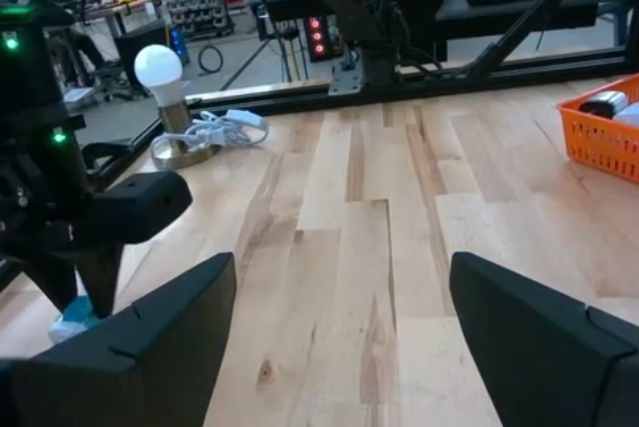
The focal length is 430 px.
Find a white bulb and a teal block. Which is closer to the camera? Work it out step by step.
White bulb: pixel (160, 68), depth ≈ 53.8 cm
Teal block: pixel (74, 321), depth ≈ 29.8 cm
Depths: 29.8 < 53.8
Closer to the camera: teal block
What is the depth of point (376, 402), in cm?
24.1
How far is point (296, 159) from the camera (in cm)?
53.7
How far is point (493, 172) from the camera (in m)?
0.434
